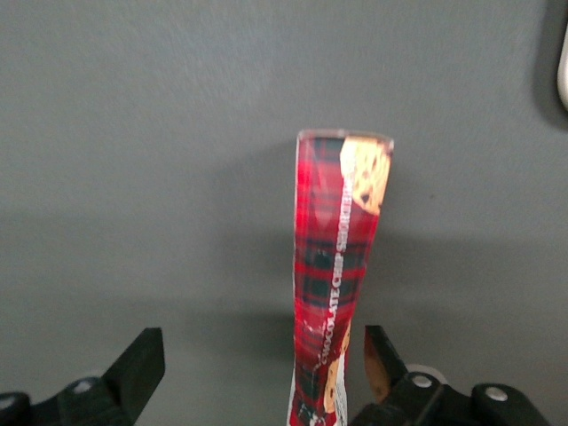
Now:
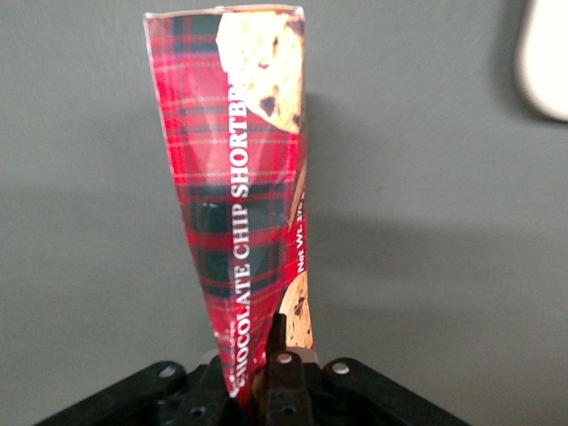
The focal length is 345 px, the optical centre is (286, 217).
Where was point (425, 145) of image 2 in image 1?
[474, 156]
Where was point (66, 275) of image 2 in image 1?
[147, 286]
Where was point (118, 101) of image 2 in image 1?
[198, 128]
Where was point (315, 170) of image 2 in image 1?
hidden
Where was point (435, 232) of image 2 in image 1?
[485, 234]
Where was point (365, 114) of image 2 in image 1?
[418, 130]
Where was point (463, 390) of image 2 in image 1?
[518, 384]
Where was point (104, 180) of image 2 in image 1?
[184, 198]
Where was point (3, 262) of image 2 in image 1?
[93, 275]
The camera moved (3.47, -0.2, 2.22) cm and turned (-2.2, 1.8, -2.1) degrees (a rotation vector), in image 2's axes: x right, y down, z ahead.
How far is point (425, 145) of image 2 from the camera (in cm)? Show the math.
Match in image 1: (474, 156)
Lens distortion: small
With the camera's turn undone = (474, 156) rotated by (2.2, -1.8, 2.1) degrees = (464, 150)
Parallax in x = 464 − 425 = 39 px
Pixels from centre = 464 − 286 = 178 px
Depth = (focal length × move right − pixels from centre × move ahead) ÷ parallax = (345 × 3.47 − 178 × 2.22) ÷ 39 = (1197.15 − 395.16) ÷ 39 = 801.99 ÷ 39 = 20.6 cm
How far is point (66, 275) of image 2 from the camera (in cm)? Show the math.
Match in image 1: (147, 286)
Lens distortion: small
With the camera's turn undone = (147, 286) rotated by (2.2, -1.8, 2.1) degrees = (133, 268)
Parallax in x = 133 − 66 = 67 px
Pixels from centre = 133 − 286 = -153 px
Depth = (focal length × move right − pixels from centre × move ahead) ÷ parallax = (345 × 3.47 − (-153) × 2.22) ÷ 67 = (1197.15 − (-339.66)) ÷ 67 = 1536.81 ÷ 67 = 22.9 cm
